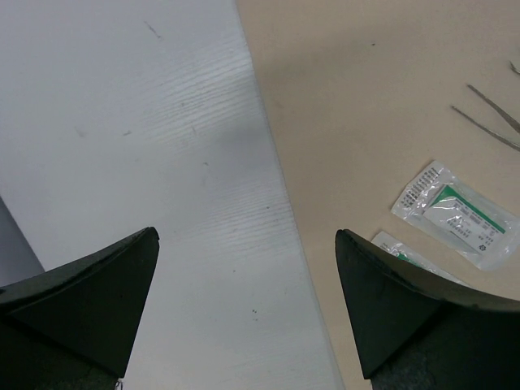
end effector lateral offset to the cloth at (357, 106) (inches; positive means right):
+3.4
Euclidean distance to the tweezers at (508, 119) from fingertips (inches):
10.4
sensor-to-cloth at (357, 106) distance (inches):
10.6
